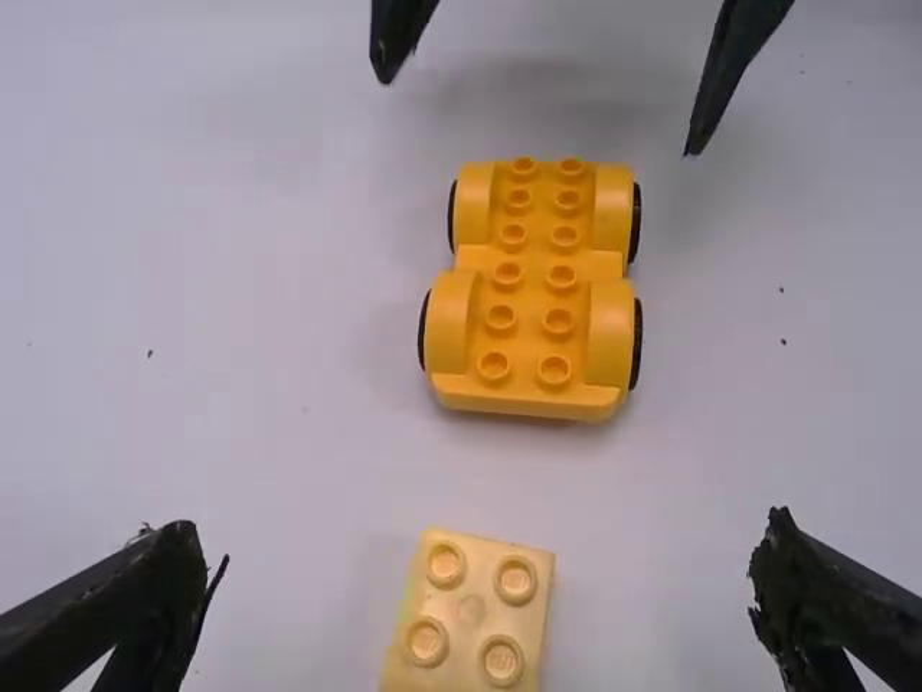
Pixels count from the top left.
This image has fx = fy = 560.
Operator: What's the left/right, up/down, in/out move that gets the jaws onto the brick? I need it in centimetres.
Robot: 0.1 left / 3.3 down / 1.4 forward
